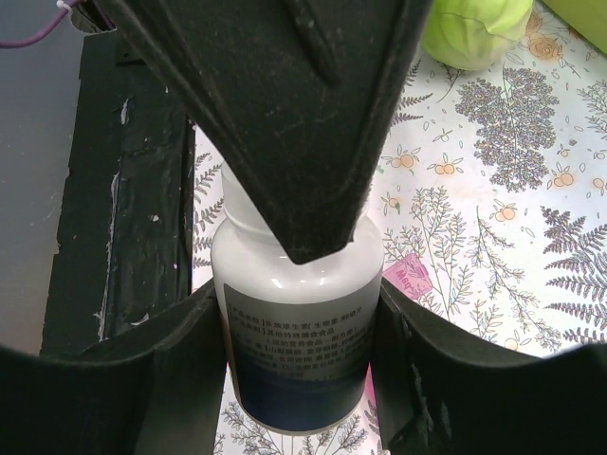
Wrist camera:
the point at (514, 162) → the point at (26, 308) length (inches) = 18
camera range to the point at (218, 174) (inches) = 14
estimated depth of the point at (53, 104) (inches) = 16
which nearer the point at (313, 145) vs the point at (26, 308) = point at (313, 145)
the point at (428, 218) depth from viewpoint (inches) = 12
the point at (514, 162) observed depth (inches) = 13
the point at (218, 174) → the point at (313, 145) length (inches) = 12
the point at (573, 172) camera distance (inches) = 12
